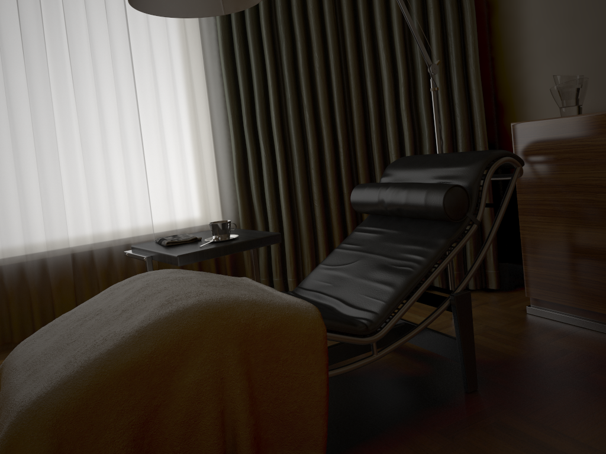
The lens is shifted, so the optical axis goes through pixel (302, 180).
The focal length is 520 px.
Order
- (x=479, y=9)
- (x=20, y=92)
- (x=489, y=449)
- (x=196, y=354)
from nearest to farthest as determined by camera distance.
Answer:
(x=196, y=354), (x=489, y=449), (x=20, y=92), (x=479, y=9)

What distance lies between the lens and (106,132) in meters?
2.95

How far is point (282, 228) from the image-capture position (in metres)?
3.21

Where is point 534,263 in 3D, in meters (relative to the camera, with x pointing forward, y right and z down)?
(2.37, 1.05, 0.38)

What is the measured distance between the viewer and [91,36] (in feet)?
9.55

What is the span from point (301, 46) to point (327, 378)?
2067mm

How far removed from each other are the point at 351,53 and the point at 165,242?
1.52 metres

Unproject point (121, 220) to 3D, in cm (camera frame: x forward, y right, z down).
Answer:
(301, -105, 23)

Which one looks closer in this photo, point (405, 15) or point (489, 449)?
point (489, 449)

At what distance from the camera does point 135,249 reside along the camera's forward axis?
240 cm

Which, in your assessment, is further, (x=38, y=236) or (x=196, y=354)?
(x=38, y=236)

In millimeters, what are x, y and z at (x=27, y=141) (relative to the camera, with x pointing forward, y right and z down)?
(2783, -1467, -205)

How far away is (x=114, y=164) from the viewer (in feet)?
9.82

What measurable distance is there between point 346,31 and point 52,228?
196 centimetres

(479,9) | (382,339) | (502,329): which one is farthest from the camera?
(479,9)

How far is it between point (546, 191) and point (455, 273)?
2.60ft

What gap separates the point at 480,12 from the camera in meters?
2.98

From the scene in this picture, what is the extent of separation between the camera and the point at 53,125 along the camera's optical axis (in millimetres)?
2818

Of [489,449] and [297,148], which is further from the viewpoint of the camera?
[297,148]

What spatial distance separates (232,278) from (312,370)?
53 cm

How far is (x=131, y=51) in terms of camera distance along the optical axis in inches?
119

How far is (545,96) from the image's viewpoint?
271cm

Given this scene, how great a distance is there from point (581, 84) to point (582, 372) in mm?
1171
